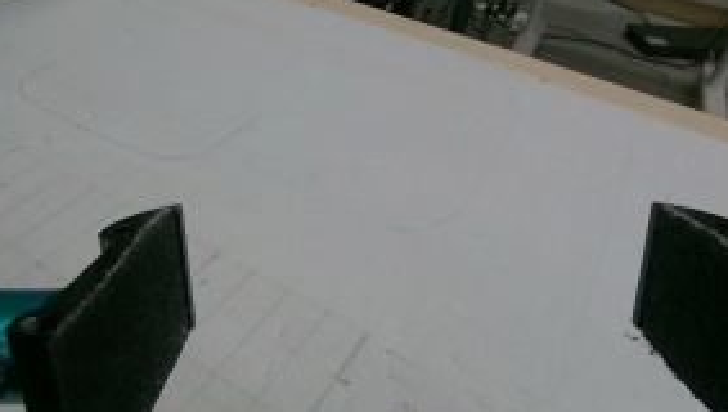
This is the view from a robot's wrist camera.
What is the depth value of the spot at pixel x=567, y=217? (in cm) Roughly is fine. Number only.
30
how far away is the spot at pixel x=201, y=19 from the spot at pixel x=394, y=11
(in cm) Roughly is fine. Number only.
138
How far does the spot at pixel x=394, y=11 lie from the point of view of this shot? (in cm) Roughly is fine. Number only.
171
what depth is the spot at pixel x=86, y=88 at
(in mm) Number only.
344
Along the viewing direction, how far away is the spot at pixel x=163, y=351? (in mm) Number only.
84
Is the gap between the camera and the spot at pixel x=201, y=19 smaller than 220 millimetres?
no
